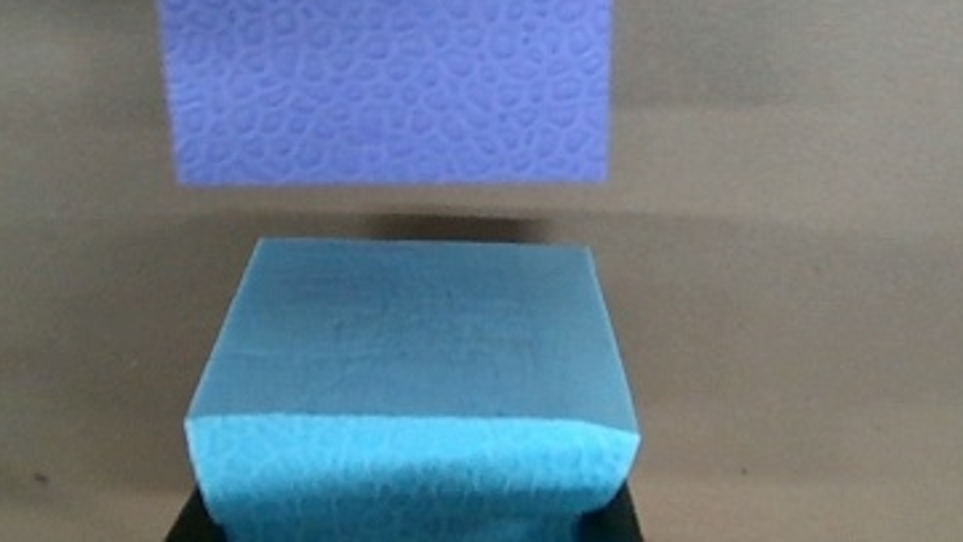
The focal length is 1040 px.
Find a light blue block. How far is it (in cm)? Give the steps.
Location: (409, 420)
Opposite edges: (212, 509), (593, 509)
Size in pixels = 593 - 212 = 381 px
Actual size ≈ 5.0 cm
Depth = focal length × actual size / size in pixels = 1040 × 5.0 / 381 = 13.6 cm
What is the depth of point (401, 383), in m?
0.14
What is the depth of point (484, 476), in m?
0.13
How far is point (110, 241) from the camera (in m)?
0.21
